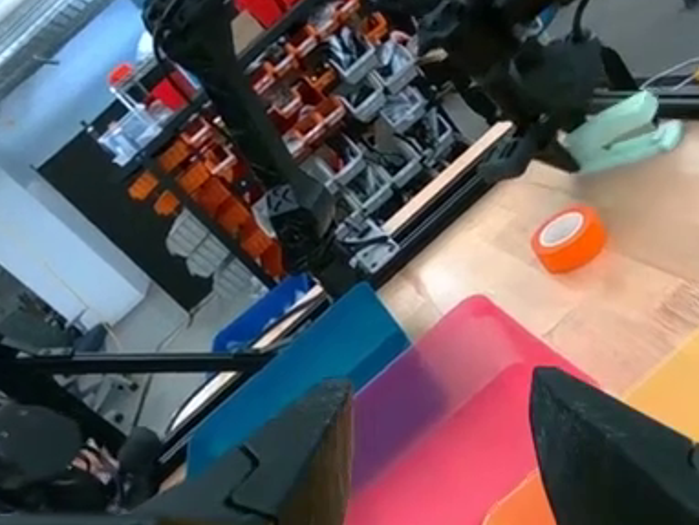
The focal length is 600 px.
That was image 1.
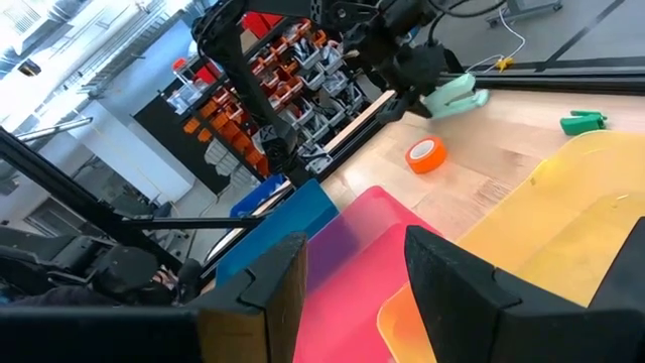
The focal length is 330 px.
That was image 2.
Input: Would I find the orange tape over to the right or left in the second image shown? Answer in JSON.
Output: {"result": "right"}
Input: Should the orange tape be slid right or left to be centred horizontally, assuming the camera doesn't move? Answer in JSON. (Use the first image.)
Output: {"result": "left"}
